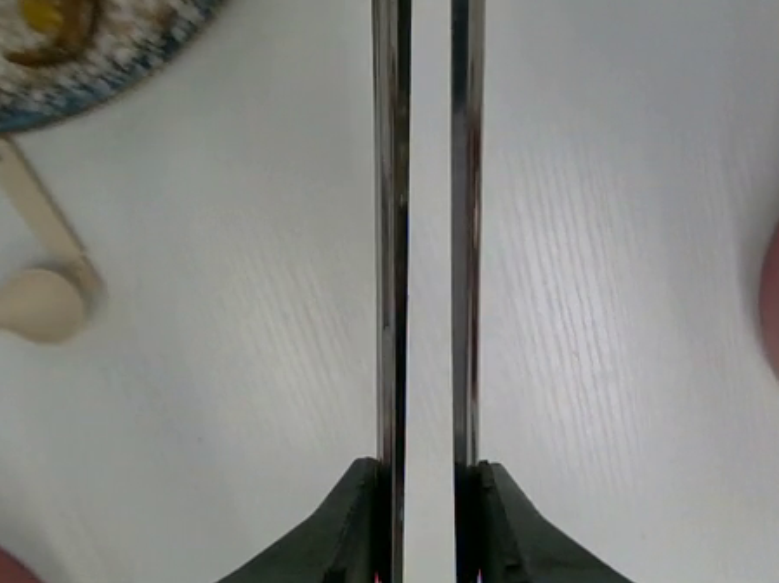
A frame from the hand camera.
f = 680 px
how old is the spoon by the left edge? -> Can't tell the spoon's age from a photo.
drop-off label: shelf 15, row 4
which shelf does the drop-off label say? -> shelf 15
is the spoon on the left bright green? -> No, the spoon is a pale beige, wood-like color.
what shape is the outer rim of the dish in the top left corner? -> curved, looks round
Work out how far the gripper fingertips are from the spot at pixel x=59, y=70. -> 236 mm.
